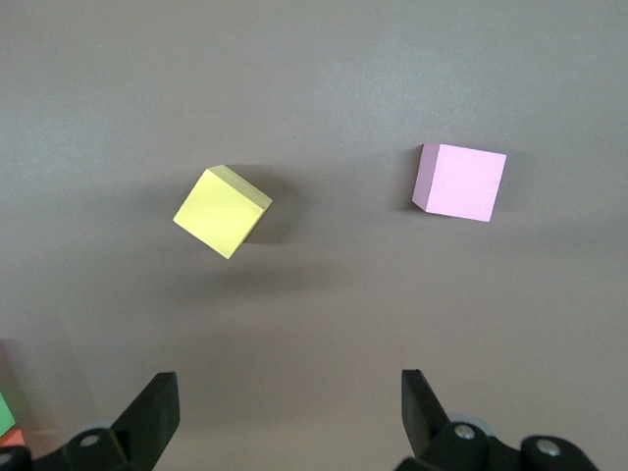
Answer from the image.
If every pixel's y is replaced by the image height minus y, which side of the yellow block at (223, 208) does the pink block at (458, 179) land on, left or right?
right
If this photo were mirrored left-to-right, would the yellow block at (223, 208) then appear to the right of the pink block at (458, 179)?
yes
